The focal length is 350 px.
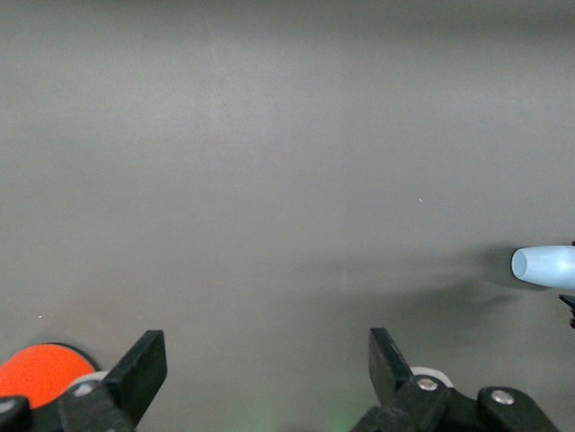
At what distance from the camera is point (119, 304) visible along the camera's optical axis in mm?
629

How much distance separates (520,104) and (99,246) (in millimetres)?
769

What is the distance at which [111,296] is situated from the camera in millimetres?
626

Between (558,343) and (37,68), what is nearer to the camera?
(37,68)

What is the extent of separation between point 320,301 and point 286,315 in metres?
0.067

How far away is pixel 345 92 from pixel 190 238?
0.364m

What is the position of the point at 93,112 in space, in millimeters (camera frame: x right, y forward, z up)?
(-329, 579, 179)

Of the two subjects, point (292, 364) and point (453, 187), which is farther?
point (292, 364)

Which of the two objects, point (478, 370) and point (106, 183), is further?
point (478, 370)

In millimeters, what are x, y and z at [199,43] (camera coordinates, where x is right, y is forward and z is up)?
(-148, 565, 287)

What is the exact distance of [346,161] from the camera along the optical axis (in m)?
0.596

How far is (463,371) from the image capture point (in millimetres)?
656

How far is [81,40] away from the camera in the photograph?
563mm

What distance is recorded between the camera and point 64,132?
58.3cm

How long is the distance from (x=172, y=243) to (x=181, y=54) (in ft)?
1.041

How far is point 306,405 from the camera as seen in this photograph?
66.3cm

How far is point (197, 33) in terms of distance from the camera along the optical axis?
1.846 feet
